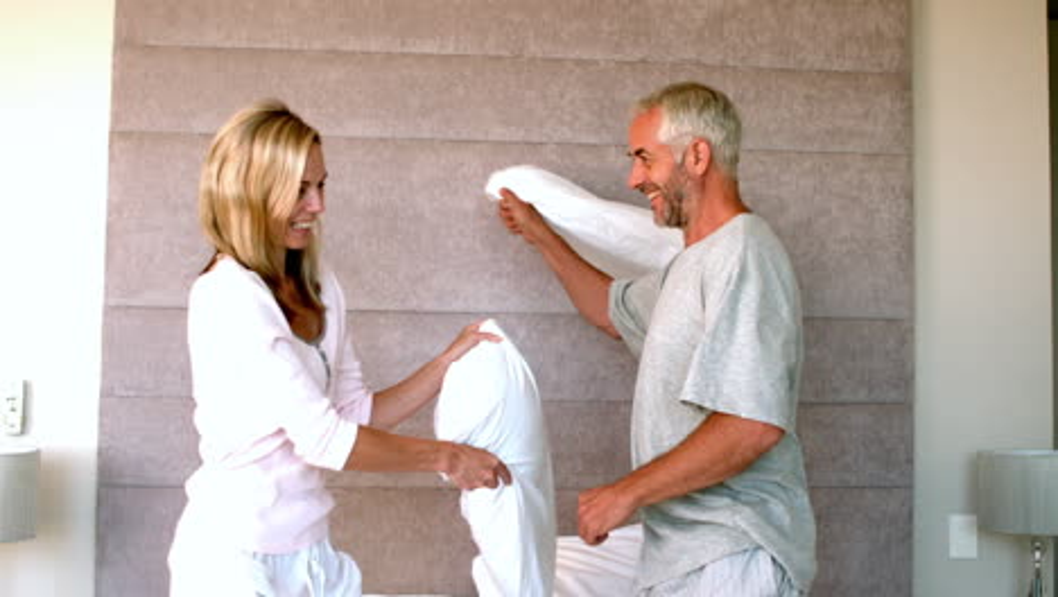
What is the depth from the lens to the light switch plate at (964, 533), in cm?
341.0
